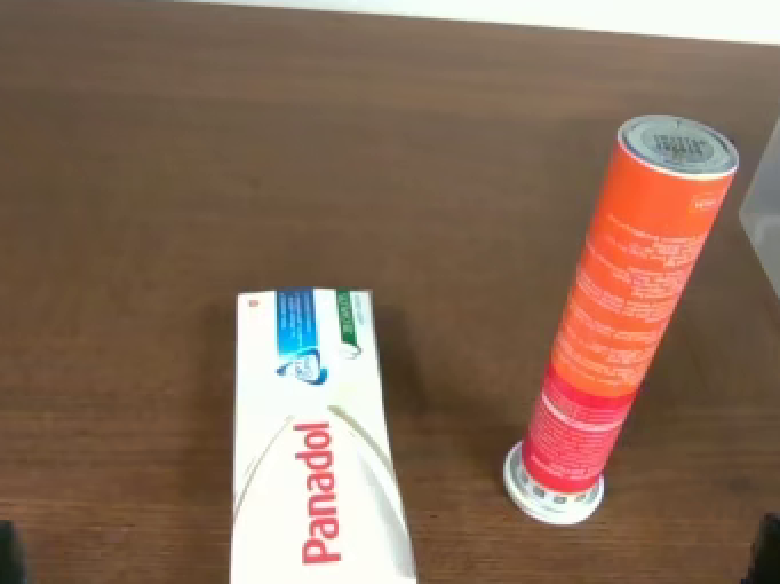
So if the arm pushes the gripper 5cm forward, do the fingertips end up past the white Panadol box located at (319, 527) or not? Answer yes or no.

no

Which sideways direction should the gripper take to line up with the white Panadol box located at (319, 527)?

left

